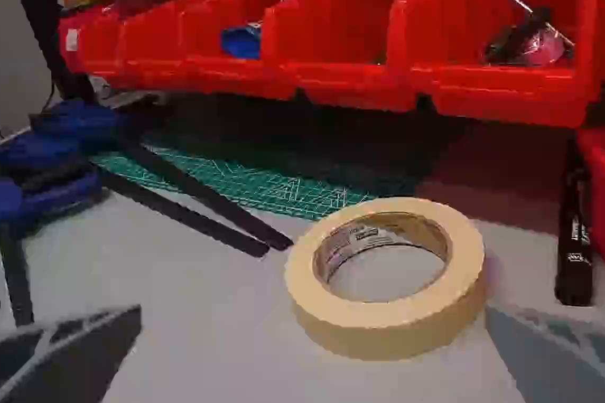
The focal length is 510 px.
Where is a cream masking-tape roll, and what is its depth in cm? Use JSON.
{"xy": [422, 320], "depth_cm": 24.8}
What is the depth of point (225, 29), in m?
0.428
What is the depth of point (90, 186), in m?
0.496
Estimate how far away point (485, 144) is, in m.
0.429
